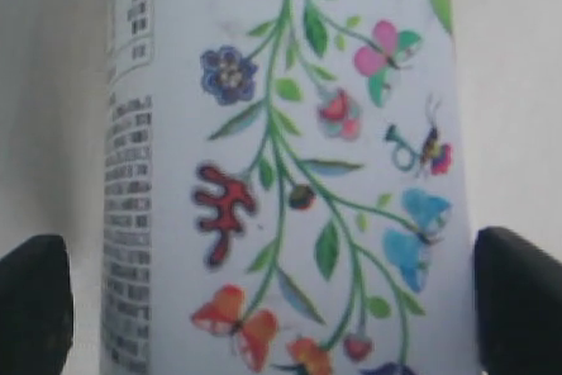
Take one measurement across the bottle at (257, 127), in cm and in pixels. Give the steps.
True size ≈ 5.9 cm
Edge pixels: (108, 127), (458, 127)
Apparent size = 458 - 108 = 350 px
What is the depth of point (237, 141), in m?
0.090
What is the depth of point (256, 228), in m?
0.088
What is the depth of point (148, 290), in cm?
8.9
